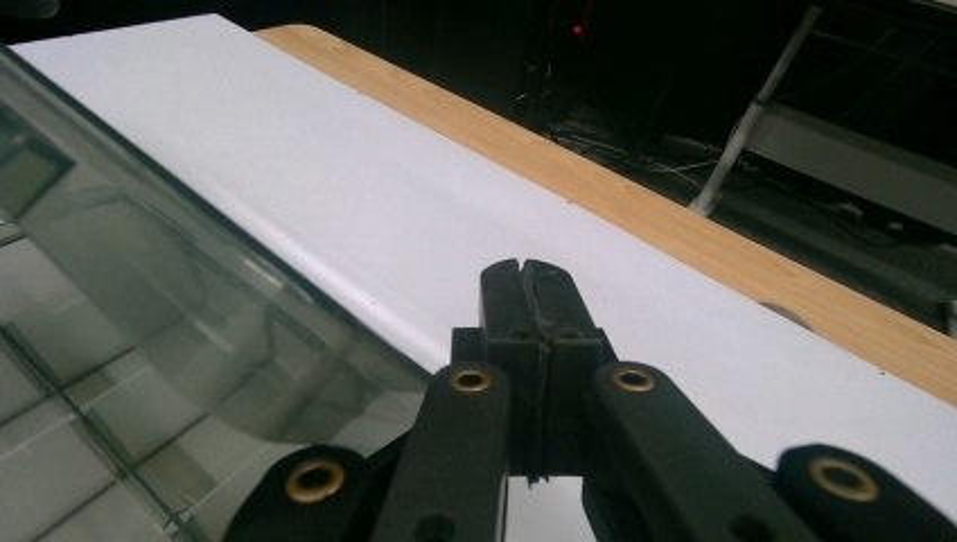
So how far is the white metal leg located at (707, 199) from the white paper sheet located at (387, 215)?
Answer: approximately 144.9 cm
